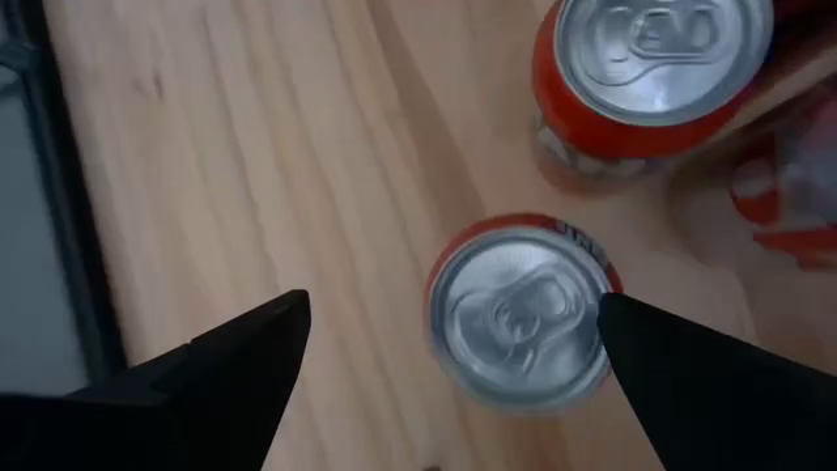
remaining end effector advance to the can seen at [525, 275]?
Approximately 1.6 centimeters.

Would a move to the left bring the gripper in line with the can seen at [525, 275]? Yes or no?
no

